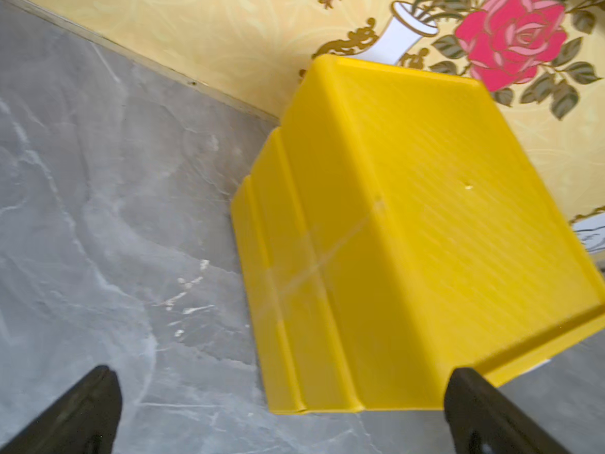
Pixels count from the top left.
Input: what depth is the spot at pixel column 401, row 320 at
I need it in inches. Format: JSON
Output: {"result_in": 7.3}
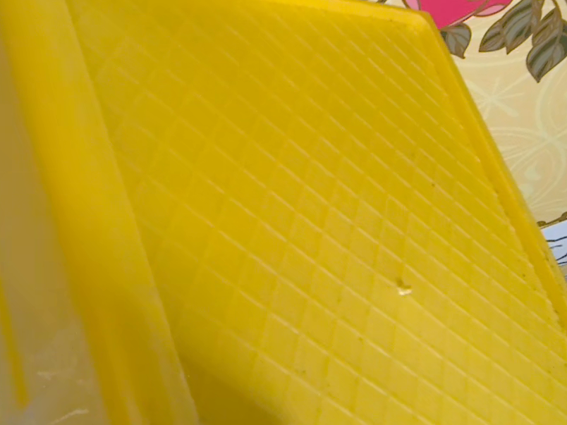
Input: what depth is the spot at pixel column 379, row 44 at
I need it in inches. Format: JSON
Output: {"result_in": 7.6}
